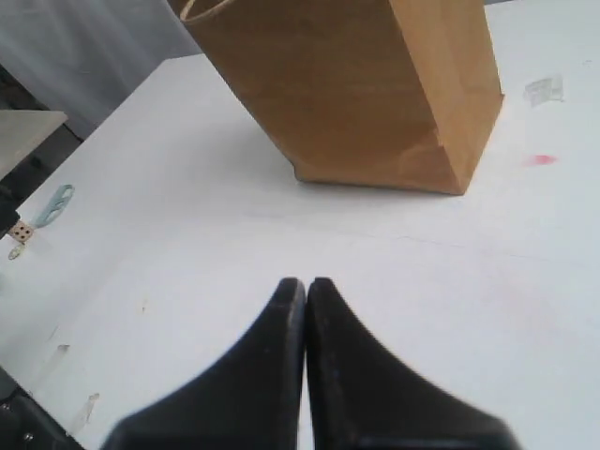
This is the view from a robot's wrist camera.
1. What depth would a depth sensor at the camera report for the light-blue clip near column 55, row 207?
0.855 meters
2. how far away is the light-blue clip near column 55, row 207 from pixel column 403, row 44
0.746 meters
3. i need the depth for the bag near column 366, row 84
0.380 meters
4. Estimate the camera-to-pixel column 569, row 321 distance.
0.328 meters
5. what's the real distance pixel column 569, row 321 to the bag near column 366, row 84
0.231 meters
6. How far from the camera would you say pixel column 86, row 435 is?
0.461 meters
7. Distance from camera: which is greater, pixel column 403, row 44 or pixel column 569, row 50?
pixel column 569, row 50
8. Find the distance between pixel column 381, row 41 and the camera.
0.339 meters
